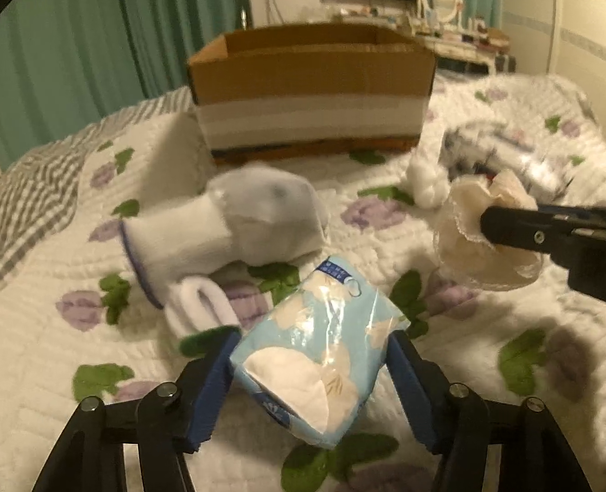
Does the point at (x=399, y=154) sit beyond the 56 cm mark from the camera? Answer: No
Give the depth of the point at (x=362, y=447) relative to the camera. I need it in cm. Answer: 9.6
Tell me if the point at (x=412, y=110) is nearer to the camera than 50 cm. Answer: Yes
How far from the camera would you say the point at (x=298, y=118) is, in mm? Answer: 227
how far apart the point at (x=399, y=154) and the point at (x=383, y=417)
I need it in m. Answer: 0.245
